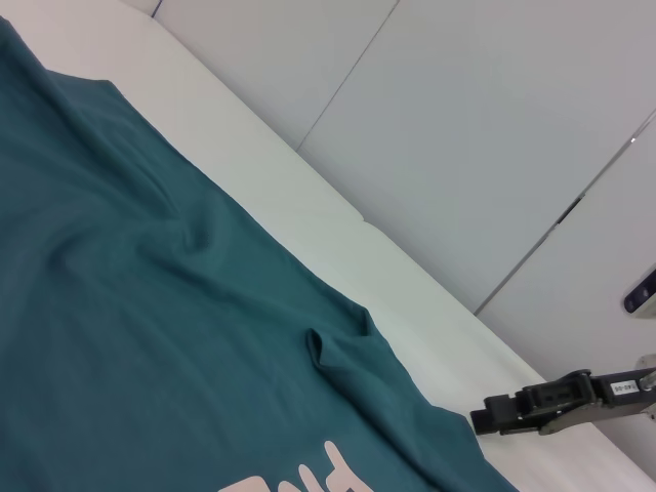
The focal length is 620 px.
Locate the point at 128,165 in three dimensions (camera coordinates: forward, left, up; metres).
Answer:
(0.492, 0.151, 0.067)

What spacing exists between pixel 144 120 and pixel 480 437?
17.33 inches

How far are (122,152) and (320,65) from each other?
0.525 m

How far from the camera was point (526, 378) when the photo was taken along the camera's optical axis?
0.741 m

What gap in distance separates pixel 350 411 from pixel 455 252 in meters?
0.506

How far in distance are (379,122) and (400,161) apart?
0.068 meters

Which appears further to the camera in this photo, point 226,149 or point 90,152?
point 226,149

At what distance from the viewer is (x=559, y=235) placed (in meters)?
0.822

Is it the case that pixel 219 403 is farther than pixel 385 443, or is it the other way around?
pixel 385 443

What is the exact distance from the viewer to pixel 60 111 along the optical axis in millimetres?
501

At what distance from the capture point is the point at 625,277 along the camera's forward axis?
2.586 ft

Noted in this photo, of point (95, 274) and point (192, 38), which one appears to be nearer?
point (95, 274)

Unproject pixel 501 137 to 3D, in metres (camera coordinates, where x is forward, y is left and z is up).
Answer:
(0.851, -0.245, 0.152)

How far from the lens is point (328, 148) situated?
0.973 m

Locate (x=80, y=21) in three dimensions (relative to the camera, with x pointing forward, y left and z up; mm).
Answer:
(809, 308, 294)

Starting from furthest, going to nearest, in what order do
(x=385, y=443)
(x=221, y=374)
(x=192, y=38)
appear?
(x=192, y=38) → (x=385, y=443) → (x=221, y=374)

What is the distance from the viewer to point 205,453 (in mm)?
305

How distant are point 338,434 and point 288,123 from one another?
697mm

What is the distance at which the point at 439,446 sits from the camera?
447 mm

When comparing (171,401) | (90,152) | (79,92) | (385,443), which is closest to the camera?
(171,401)

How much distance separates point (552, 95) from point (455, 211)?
7.67 inches

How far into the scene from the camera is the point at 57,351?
0.302m

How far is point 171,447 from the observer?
294 mm
